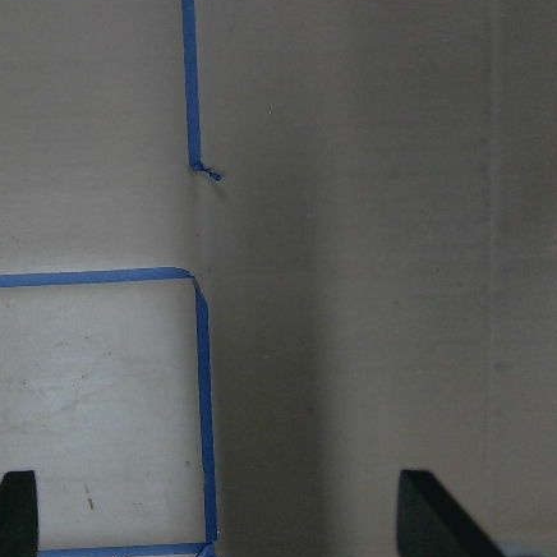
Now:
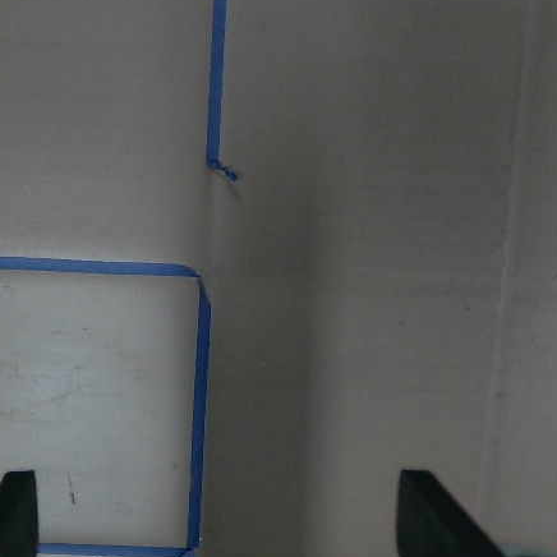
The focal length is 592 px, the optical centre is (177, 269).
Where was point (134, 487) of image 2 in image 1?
[150, 487]
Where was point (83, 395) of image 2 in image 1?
[91, 402]
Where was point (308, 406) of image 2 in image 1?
[312, 394]
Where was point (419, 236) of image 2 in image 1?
[405, 218]
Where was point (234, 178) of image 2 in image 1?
[218, 178]
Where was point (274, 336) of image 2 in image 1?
[271, 328]
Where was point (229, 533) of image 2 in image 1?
[246, 524]
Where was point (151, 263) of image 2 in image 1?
[145, 269]
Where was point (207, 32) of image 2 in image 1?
[179, 38]
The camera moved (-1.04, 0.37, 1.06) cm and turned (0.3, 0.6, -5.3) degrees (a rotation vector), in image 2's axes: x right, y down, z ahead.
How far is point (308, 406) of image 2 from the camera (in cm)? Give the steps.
Same point in image 1: (312, 394)
Lens distortion: small
Without the rotation = (312, 394) rotated by (-0.3, -0.6, 5.3) degrees = (293, 409)
Parallax in x = 293 − 308 = -15 px
Pixels from centre = 293 − 177 = 116 px
Depth = (focal length × move right − pixels from centre × move ahead) ÷ parallax = (592 × (-1.04) − 116 × 1.06) ÷ (-15) = (-615.68 − 122.96) ÷ (-15) = -738.64 ÷ (-15) = 49.2 cm
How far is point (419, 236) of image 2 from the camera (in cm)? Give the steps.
Same point in image 1: (405, 218)
Lens distortion: small
Without the rotation = (405, 218) rotated by (-0.3, -0.6, 5.3) degrees = (401, 242)
Parallax in x = 401 − 419 = -18 px
Pixels from centre = 401 − 177 = 224 px
Depth = (focal length × move right − pixels from centre × move ahead) ÷ parallax = (592 × (-1.04) − 224 × 1.06) ÷ (-18) = (-615.68 − 237.44) ÷ (-18) = -853.12 ÷ (-18) = 47.4 cm
